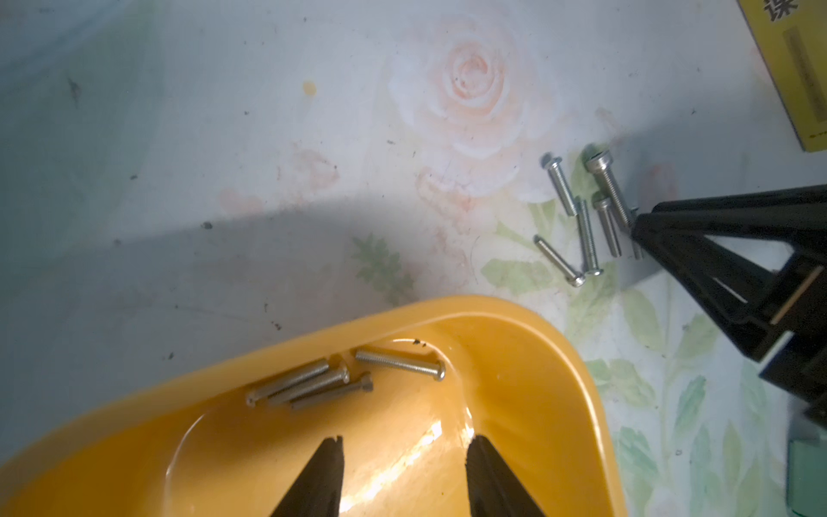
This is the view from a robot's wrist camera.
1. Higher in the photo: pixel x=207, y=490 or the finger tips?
The finger tips are higher in the photo.
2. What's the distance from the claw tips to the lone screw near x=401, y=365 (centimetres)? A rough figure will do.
My estimate: 4 centimetres.
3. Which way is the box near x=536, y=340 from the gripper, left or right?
That's right.
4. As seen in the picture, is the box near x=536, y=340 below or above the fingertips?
In the picture, the box near x=536, y=340 is above the fingertips.
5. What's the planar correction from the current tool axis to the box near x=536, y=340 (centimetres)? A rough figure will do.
Shift 4 centimetres to the right and 3 centimetres up.
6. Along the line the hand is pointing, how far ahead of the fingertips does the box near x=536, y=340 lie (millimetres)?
About 12 millimetres, forward only.
